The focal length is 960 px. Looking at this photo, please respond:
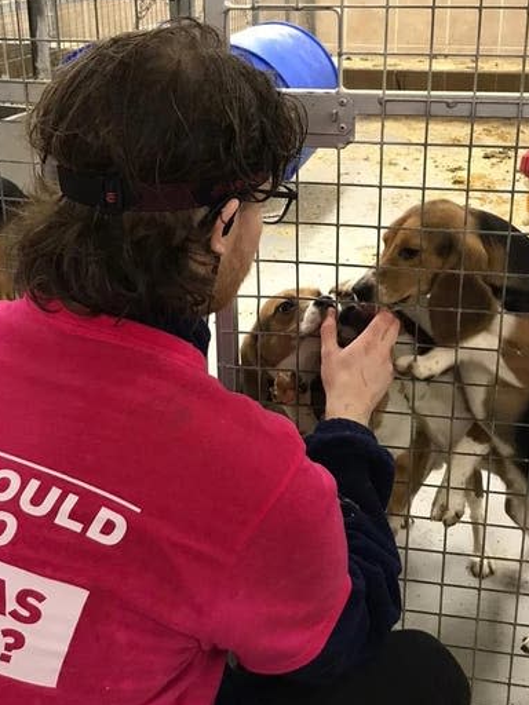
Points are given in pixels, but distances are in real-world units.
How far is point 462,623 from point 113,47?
1789 millimetres

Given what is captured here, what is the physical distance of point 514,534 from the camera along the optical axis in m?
2.83

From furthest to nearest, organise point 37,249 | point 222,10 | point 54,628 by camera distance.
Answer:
point 222,10
point 37,249
point 54,628

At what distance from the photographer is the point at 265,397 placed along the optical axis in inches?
86.9

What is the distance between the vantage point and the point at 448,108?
1502 mm

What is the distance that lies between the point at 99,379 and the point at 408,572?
1782mm

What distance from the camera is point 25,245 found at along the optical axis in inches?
46.4

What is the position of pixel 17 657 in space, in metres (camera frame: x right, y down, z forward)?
(-0.24, 0.30, 0.96)

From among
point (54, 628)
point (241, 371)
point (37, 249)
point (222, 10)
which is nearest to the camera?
point (54, 628)

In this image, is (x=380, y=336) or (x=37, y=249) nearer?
(x=37, y=249)

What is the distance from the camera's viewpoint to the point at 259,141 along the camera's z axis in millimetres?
1125

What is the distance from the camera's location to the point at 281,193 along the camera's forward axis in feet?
4.08

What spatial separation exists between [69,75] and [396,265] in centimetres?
103

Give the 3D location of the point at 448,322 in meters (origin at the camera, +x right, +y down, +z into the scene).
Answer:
(0.42, -0.07, 2.18)

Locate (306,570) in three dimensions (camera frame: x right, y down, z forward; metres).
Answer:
(0.05, 0.24, 1.04)

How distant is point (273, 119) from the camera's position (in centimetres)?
116

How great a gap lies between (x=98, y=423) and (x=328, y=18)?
848cm

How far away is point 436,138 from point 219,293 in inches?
229

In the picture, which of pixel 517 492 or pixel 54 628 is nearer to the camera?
pixel 54 628

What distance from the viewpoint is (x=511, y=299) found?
2.09 meters

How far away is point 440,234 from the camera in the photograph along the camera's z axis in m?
2.05

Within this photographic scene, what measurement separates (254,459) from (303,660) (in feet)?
0.85
